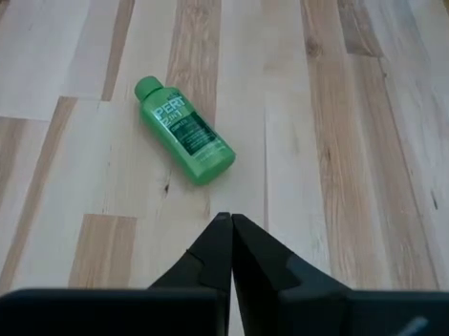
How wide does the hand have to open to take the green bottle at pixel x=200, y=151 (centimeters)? 3.5
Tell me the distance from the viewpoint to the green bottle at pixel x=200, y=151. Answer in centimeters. 22.4
